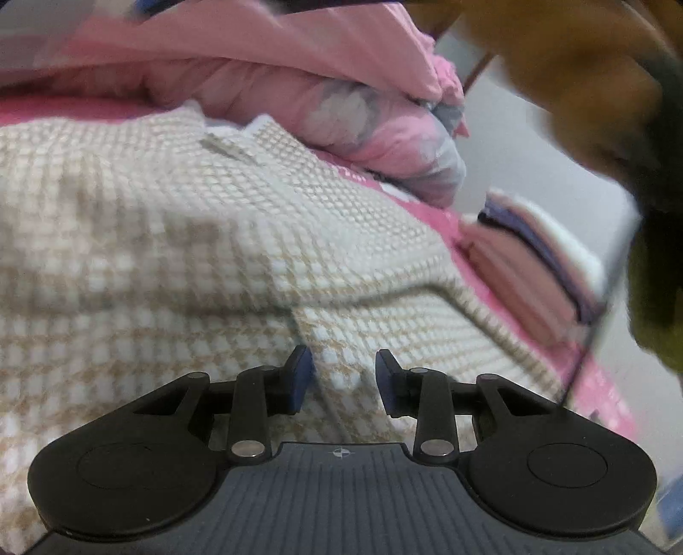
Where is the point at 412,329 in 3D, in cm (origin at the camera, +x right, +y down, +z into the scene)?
(5.0, 3.5, 22.2)

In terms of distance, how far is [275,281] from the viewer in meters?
0.168

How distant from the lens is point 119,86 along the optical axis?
27.3cm

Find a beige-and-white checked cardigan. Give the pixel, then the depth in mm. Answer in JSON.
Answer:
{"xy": [363, 214], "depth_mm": 341}

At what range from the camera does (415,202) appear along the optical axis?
0.672m

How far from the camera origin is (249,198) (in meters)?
0.232

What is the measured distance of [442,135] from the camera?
0.683 m

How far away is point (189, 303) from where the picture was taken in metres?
0.134

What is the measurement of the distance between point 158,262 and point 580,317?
1.701ft

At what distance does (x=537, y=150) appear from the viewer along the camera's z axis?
135.0 centimetres

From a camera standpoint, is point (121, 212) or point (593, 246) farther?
point (593, 246)

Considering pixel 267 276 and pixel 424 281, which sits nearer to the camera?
pixel 267 276

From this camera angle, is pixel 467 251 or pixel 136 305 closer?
pixel 136 305

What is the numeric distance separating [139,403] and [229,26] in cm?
36.8

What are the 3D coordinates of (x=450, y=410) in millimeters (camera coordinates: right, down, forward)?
(28, 34, 75)

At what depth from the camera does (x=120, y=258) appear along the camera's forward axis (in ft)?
0.413

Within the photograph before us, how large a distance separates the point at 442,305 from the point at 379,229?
0.100 metres

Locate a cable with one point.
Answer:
(588,344)

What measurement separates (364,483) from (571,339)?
1.849 ft
